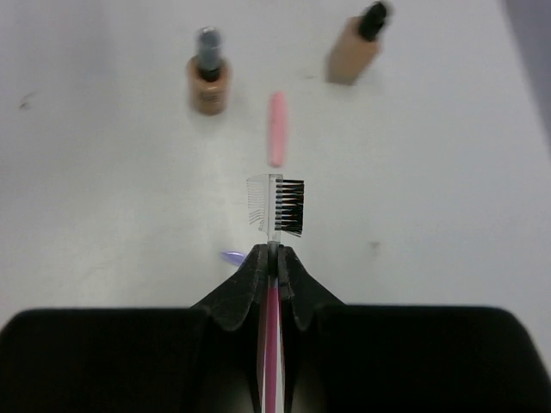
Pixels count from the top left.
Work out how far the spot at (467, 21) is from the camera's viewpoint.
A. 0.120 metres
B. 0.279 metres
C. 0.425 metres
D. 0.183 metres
C.
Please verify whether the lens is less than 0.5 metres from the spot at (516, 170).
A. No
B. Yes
B.
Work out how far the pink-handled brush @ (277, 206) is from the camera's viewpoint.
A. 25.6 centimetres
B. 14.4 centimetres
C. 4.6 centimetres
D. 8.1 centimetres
B.
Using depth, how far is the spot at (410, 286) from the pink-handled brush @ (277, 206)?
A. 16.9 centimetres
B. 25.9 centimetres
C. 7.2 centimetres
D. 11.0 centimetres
B.
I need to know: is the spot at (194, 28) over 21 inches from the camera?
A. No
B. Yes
A.
